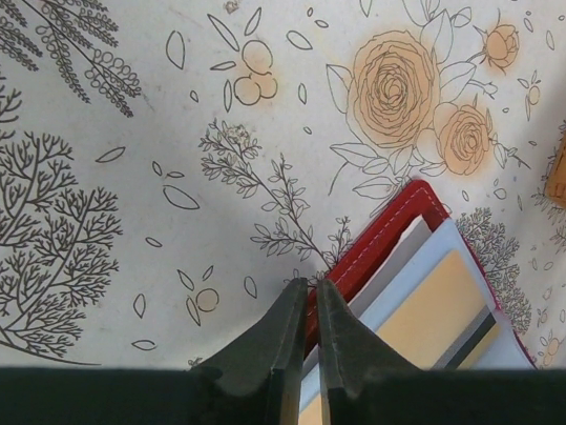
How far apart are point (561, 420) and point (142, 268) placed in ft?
0.372

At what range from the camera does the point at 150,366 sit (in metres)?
0.133

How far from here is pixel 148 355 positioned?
0.132 m

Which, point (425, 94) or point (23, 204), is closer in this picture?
point (23, 204)

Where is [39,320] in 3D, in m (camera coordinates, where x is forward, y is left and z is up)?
(0.118, 0.061, -0.027)

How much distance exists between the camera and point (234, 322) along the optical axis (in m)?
0.143

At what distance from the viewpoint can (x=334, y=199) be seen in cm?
15.1

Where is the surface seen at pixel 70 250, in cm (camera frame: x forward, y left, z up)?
(11.8, 5.3, -1.0)

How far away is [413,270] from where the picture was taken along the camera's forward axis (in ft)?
0.531

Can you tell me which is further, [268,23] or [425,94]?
[425,94]

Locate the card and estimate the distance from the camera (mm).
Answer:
(427, 314), 166 mm

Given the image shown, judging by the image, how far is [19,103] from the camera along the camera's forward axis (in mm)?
108

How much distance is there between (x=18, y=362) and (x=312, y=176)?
95 mm

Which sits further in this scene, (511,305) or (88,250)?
(511,305)

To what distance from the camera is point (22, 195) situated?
0.365 feet

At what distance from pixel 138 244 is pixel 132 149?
0.025 meters

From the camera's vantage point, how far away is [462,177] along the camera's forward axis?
0.176 m

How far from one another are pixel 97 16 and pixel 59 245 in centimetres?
5.6
